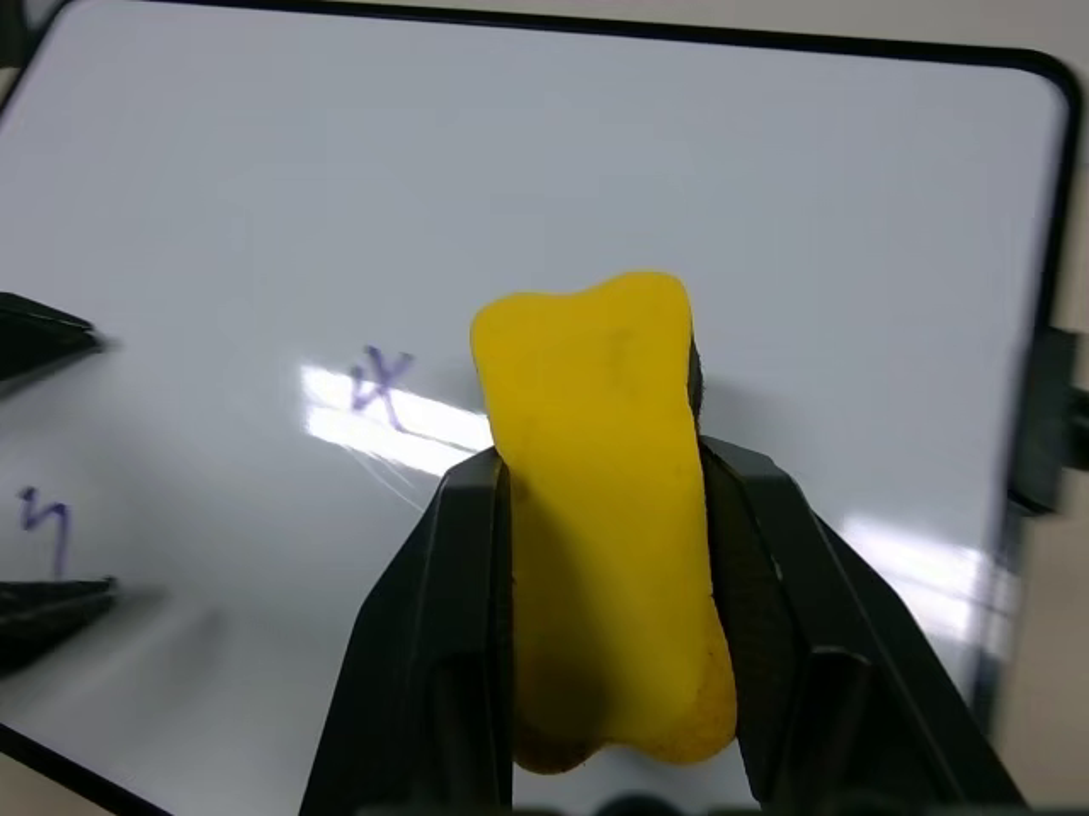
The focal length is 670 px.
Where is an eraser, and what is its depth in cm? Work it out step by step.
Location: (604, 509)
Endpoints: (577, 293), (630, 747)
Size in pixels = sqrt((630 - 577)**2 + (747 - 293)**2) = 457 px
True size ~ 6.4 cm
Depth = focal length * true size / size in pixels = 670 * 6.4 / 457 = 9.4 cm
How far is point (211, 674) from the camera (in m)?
0.135
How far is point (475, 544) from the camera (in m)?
0.072
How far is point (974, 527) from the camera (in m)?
0.116
